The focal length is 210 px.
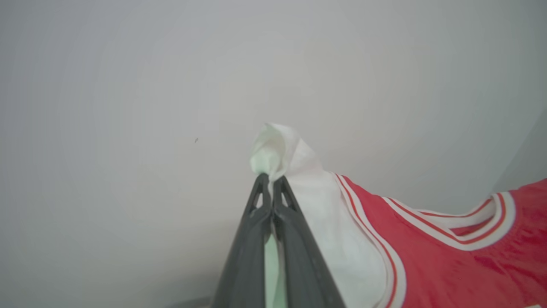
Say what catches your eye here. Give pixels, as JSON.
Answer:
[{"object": "striped collar", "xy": [478, 222]}, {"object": "garment", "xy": [448, 274]}]

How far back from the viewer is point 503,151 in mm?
483
